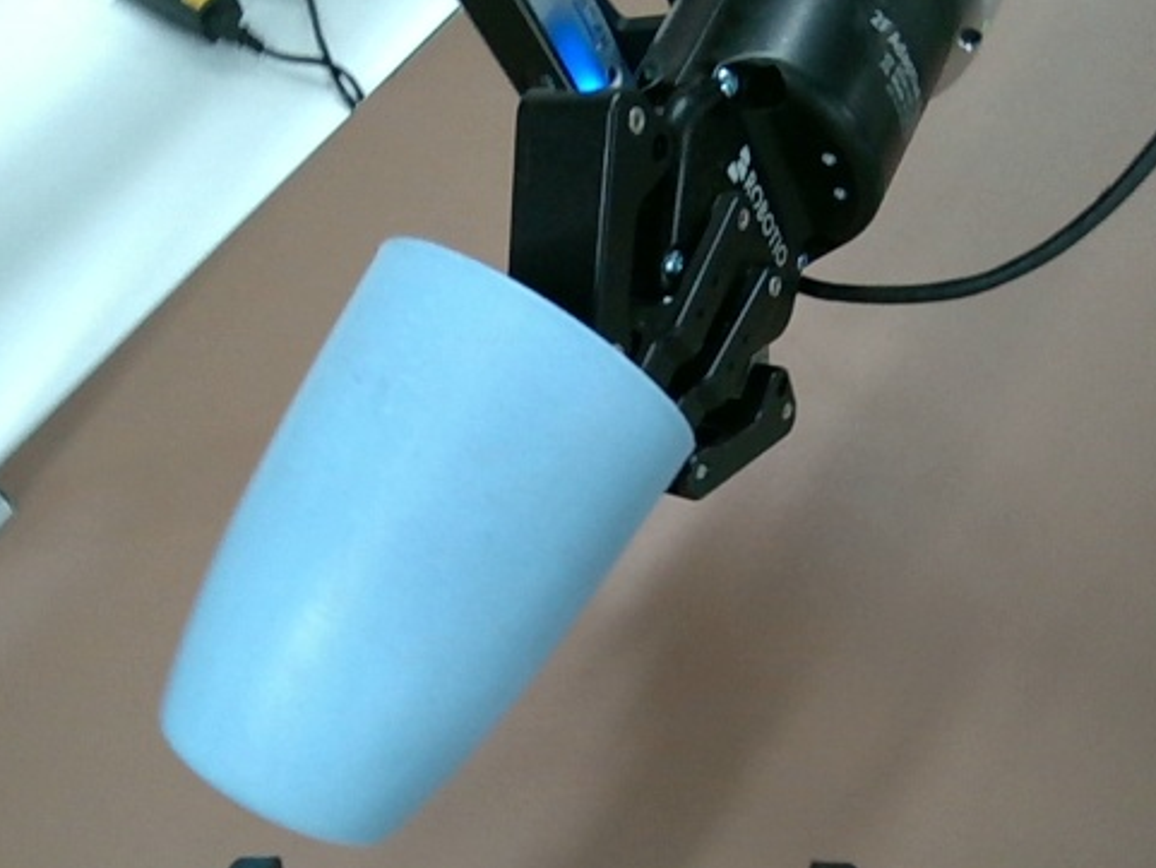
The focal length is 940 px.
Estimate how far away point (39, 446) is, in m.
0.661
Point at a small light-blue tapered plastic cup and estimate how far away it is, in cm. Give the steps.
Position in the image: (469, 455)
Edges: (253, 808), (560, 311)
Span in the image = √((560 − 253)² + (808 − 311)²) = 584 px
True span ≈ 10.9 cm
Distance = focal length × true span / span in the image = 940 × 10.9 / 584 = 17.5 cm
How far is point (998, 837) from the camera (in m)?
0.564
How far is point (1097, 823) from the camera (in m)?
0.565
